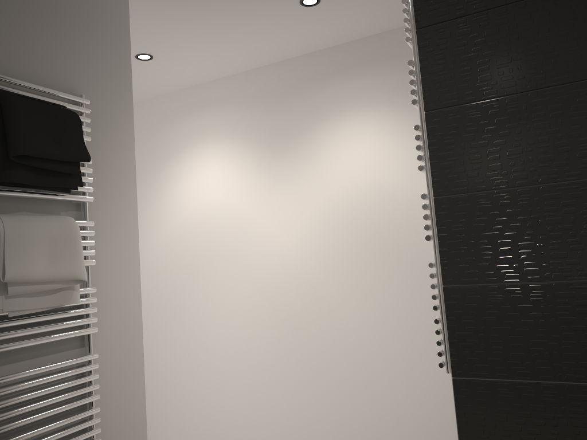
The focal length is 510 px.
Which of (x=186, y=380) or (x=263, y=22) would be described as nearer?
(x=263, y=22)

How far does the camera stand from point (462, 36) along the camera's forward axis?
1.60 m

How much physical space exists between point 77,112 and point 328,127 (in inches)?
63.8

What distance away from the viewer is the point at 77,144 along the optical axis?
1.70 m

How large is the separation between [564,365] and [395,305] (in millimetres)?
1462

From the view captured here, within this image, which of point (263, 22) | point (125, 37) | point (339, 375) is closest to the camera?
point (125, 37)

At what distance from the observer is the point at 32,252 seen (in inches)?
60.8

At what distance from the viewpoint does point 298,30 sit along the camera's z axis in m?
2.89

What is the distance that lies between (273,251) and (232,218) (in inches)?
15.2

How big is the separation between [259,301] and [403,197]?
1148mm

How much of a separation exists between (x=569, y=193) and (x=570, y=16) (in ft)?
1.69

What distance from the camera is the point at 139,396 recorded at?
1973 millimetres

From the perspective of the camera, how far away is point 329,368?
9.95 feet

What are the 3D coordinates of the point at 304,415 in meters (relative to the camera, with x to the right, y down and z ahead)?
(0.07, 1.29, 3.09)

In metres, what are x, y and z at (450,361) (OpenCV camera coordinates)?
(0.49, 0.49, 1.57)

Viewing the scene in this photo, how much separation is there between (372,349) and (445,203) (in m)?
1.56

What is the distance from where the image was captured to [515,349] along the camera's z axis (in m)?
1.48

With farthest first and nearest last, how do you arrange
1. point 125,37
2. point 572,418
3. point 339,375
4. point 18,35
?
point 339,375 → point 125,37 → point 18,35 → point 572,418

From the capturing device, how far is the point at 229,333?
11.1ft

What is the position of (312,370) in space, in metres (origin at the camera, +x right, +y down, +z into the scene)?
(0.12, 1.02, 3.09)

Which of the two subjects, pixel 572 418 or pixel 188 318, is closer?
pixel 572 418

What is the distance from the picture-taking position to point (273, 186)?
329 cm

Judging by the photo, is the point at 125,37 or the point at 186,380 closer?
the point at 125,37
